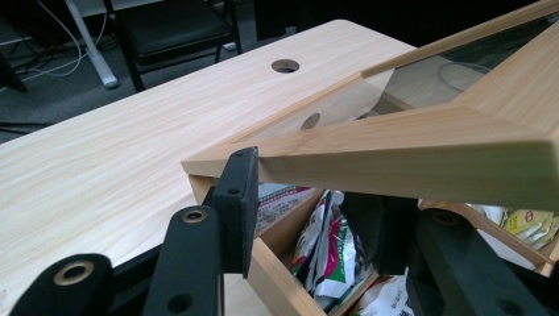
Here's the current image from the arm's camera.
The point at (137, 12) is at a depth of 46.6 inches.
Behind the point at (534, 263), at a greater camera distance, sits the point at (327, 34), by 15.8 inches.
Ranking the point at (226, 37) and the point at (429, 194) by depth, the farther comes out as the point at (226, 37).
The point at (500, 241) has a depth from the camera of 8.1 inches.
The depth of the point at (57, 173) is 12.9 inches.
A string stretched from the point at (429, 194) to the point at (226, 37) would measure 46.3 inches.
